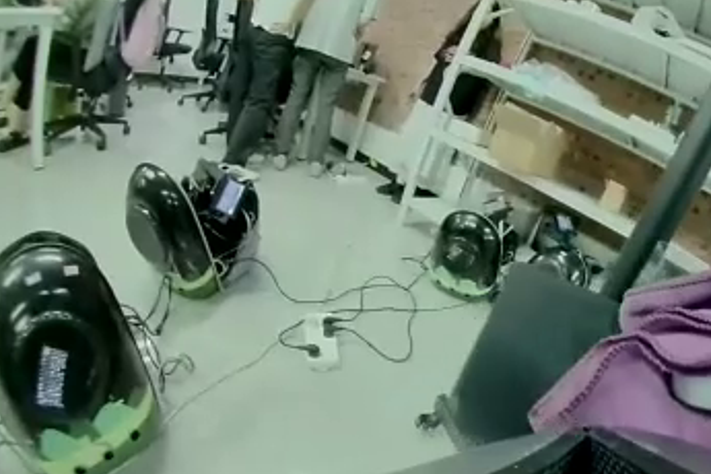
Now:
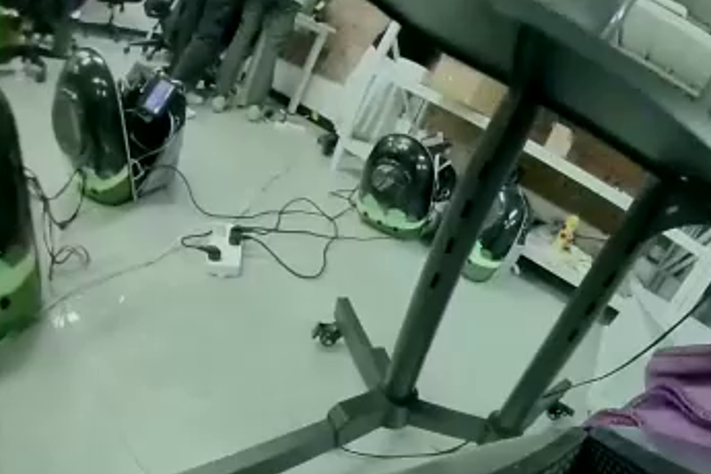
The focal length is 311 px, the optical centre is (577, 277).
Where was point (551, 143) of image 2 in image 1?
[605, 198]
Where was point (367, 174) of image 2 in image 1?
[439, 247]
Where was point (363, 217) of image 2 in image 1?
[436, 284]
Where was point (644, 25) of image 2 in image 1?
[688, 77]
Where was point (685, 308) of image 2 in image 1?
out of view
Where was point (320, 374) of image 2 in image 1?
[427, 458]
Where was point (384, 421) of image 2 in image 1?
out of view
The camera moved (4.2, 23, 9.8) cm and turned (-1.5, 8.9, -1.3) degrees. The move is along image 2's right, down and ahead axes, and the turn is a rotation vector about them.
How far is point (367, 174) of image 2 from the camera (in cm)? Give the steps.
Match in image 1: (439, 247)
Lens distortion: too large to triangulate
Depth ~ 103.1 cm
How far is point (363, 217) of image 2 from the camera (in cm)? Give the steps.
Match in image 1: (436, 284)
Lens distortion: too large to triangulate
Depth ~ 113.9 cm
